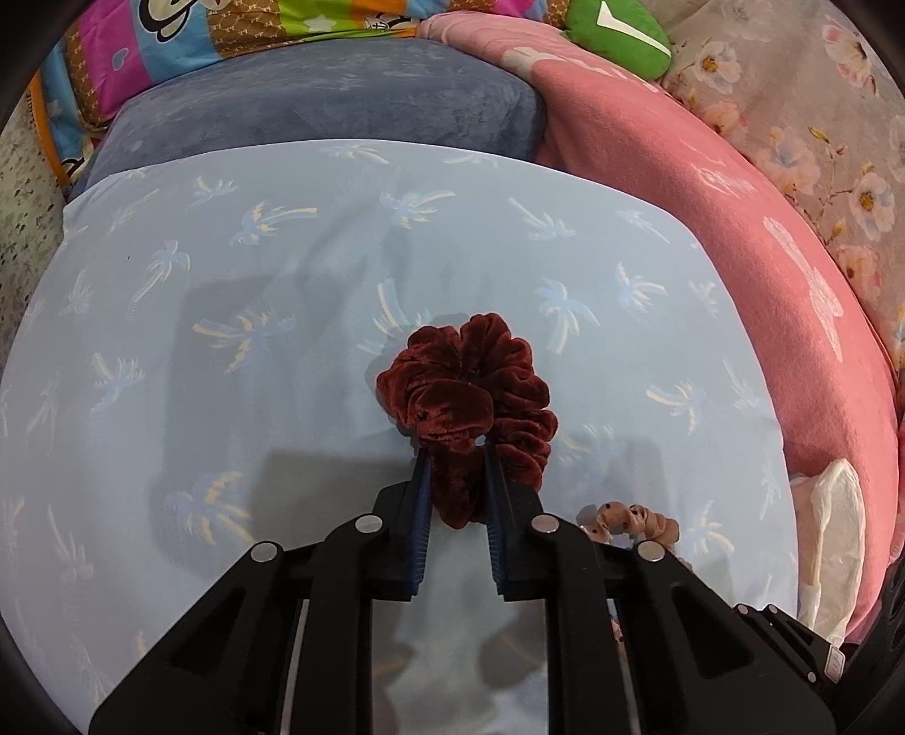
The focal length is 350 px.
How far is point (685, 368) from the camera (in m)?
0.20
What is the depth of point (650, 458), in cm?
16.2
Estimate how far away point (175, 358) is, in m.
0.13
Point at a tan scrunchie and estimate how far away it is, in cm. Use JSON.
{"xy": [627, 523], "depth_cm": 13.0}
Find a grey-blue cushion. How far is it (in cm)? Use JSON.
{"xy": [340, 102], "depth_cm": 31.4}
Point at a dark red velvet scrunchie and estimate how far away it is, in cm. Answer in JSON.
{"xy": [469, 390], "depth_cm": 12.3}
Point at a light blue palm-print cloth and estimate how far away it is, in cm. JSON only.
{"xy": [283, 340], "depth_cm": 14.8}
